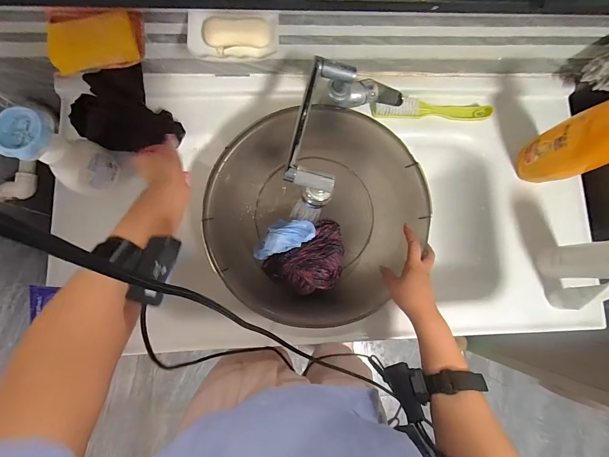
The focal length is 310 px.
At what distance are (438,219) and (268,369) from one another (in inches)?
19.56

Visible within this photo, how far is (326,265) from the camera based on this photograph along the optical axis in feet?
1.972

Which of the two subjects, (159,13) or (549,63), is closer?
(159,13)

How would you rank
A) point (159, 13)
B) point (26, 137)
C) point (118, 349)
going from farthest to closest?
1. point (159, 13)
2. point (26, 137)
3. point (118, 349)

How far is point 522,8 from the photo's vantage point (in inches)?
13.85

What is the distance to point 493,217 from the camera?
627mm

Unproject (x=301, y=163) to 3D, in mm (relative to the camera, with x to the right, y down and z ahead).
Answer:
(-6, -135, 650)

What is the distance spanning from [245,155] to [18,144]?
30.6 centimetres

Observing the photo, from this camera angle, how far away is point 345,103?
21.73 inches

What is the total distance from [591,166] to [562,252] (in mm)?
147

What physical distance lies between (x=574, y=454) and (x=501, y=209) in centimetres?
136.8

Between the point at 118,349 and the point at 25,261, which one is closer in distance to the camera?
the point at 118,349

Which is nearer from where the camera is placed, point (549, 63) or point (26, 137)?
point (26, 137)

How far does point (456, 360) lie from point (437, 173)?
434mm

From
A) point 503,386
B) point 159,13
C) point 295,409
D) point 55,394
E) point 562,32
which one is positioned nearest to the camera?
point 55,394

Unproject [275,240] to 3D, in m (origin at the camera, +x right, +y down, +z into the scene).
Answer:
(-0.055, 0.022, 0.590)

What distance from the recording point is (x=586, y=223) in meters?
0.609

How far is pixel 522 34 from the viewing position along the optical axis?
514mm

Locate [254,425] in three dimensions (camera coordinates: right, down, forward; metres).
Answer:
(-0.051, 0.199, 0.316)

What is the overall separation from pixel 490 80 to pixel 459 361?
0.538 meters

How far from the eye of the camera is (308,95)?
44.6 centimetres

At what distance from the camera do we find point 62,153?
0.458m

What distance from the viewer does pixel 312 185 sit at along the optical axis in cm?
43.9
